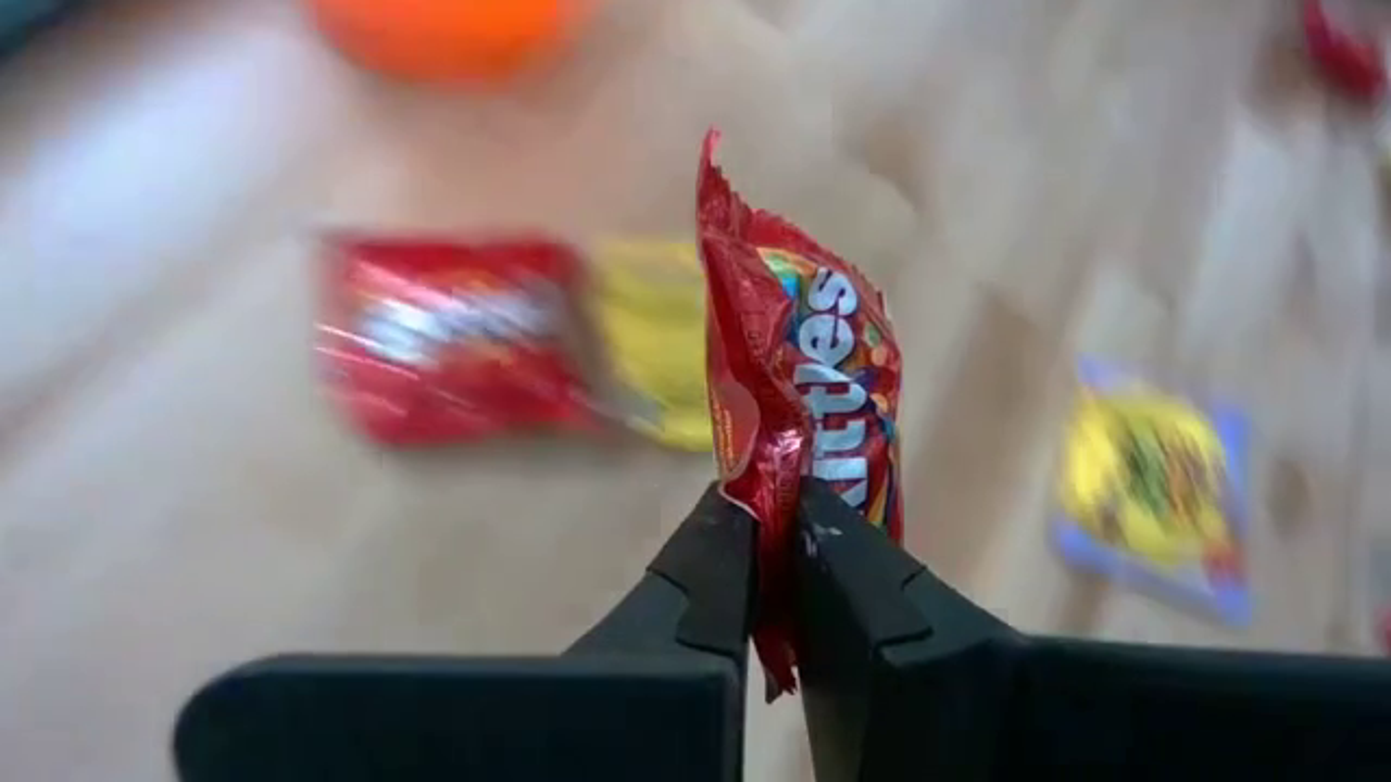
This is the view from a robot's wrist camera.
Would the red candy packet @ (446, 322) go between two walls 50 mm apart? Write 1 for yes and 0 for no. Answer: 0
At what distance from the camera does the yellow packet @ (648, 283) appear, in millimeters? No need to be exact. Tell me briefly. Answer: Maybe 239 mm.
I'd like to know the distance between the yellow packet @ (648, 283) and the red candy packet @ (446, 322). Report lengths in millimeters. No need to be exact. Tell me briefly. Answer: approx 67 mm
